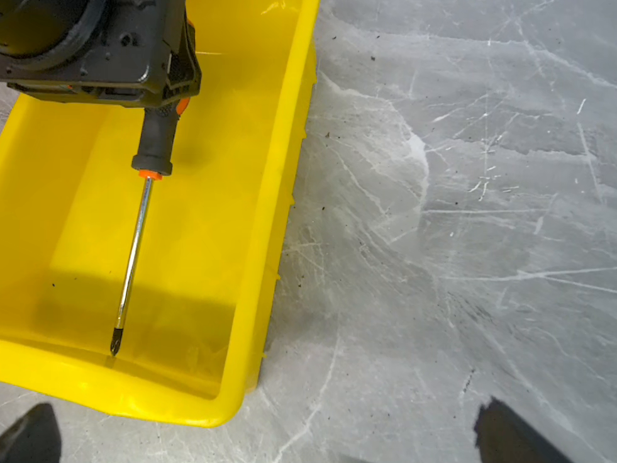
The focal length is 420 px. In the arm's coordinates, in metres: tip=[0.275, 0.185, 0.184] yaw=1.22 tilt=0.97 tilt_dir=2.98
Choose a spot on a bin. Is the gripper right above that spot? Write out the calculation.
Bin: pixel (70, 380)
Going straight down, the gripper lands at: (352, 430)
Gap right in the image ≈ -0.123 m
Gap up in the image ≈ 0.019 m
Image right, in the arm's axes = (cos(yaw), sin(yaw)) = (cos(1.22), sin(1.22)) = (0.344, 0.939)
Image up, in the arm's axes = (-sin(yaw), cos(yaw)) = (-0.939, 0.344)
Move = gap right · image right + gap up · image up = -0.123 · (0.344, 0.939) + 0.019 · (-0.939, 0.344) = (-0.060, -0.109) m
Target = tip + move = (0.275, 0.185) + (-0.060, -0.109) = (0.215, 0.076) m
Length of the move = √((-0.060)² + (-0.109)²) = 0.124 m
Lined up (within 0.02 m)? 0.124 ≥ 0.02, so no
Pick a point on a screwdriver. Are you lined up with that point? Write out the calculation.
Screwdriver: pixel (153, 143)
Going straight down, the gripper lands at: (352, 430)
Gap right in the image ≈ -0.088 m
Gap up in the image ≈ 0.130 m
Image right, in the arm's axes = (cos(yaw), sin(yaw)) = (cos(1.22), sin(1.22)) = (0.344, 0.939)
Image up, in the arm's axes = (-sin(yaw), cos(yaw)) = (-0.939, 0.344)
Move = gap right · image right + gap up · image up = -0.088 · (0.344, 0.939) + 0.130 · (-0.939, 0.344) = (-0.152, -0.038) m
Target = tip + move = (0.275, 0.185) + (-0.152, -0.038) = (0.123, 0.147) m
Length of the move = √((-0.152)² + (-0.038)²) = 0.157 m
Lined up (within 0.02 m)? 0.157 ≥ 0.02, so no
